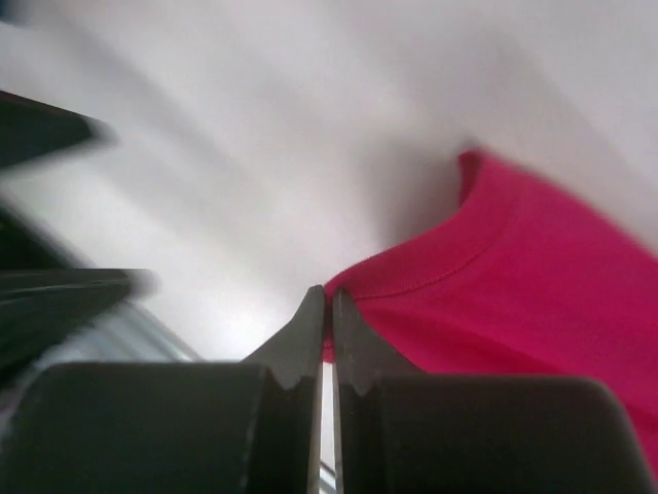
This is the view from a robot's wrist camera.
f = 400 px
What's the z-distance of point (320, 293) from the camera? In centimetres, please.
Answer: approximately 13.3 centimetres
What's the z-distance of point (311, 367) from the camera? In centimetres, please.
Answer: approximately 7.7 centimetres
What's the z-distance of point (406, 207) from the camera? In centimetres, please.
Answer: approximately 27.1 centimetres
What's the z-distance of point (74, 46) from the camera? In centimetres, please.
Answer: approximately 29.0 centimetres
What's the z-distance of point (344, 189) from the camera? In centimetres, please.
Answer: approximately 27.6 centimetres
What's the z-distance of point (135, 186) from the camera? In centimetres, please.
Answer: approximately 31.2 centimetres
